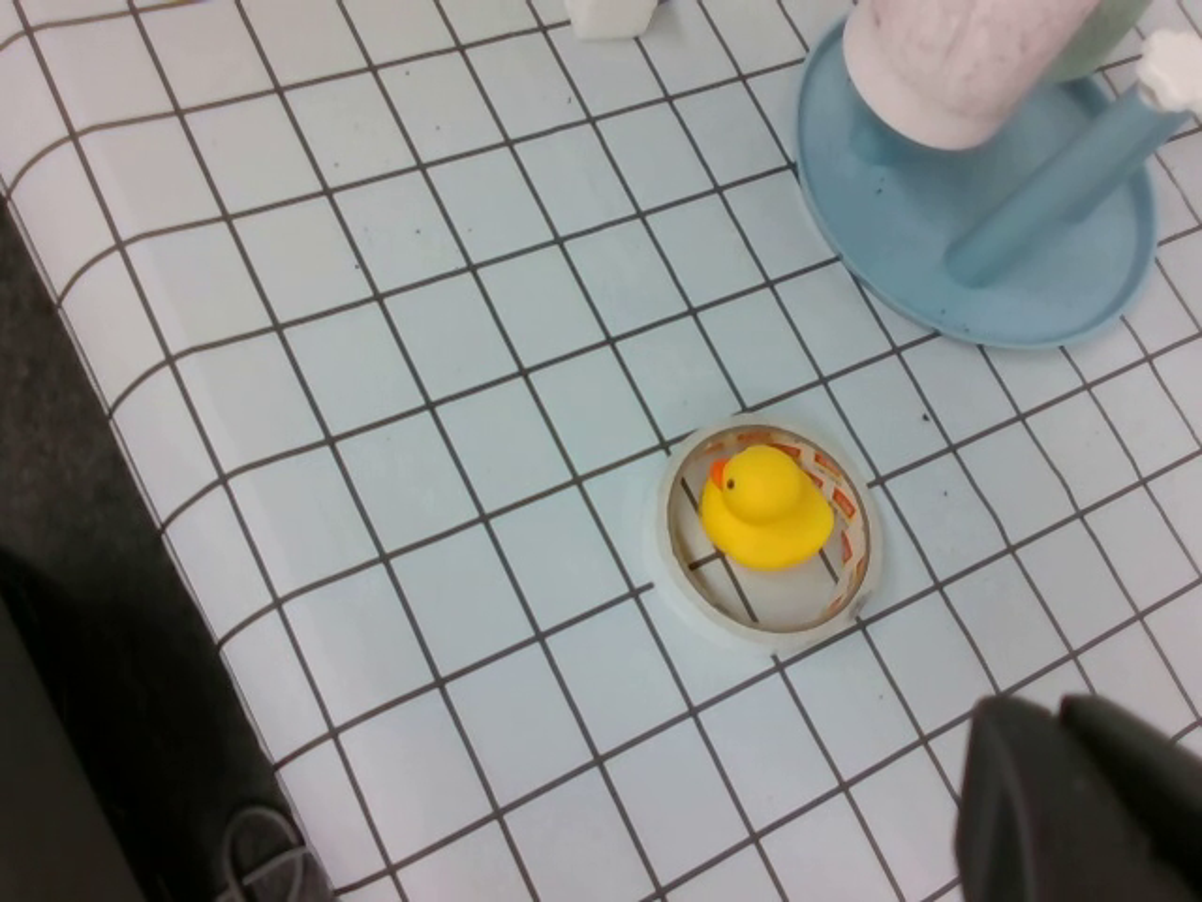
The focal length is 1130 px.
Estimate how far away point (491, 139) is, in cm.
47.5
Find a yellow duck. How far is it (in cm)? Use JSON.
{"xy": [763, 510], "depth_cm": 41.0}
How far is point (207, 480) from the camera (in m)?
0.404
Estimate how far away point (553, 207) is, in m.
0.472
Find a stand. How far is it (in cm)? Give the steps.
Location: (881, 228)
Edge pixels: (799, 160), (1156, 237)
Size in the image = sqrt((1156 - 799)**2 + (237 - 160)**2) = 365 px
Real size ~ 17.8 cm
Depth = focal length * real size / size in the image = 1130 * 17.8 / 365 = 55.1 cm
